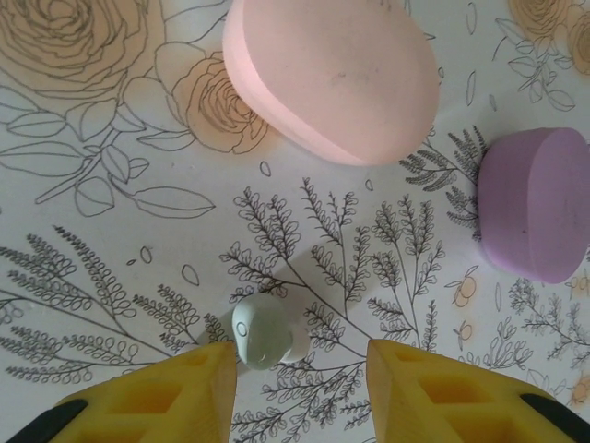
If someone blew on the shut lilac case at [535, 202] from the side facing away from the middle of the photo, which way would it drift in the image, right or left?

left

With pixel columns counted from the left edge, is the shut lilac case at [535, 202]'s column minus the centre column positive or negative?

positive

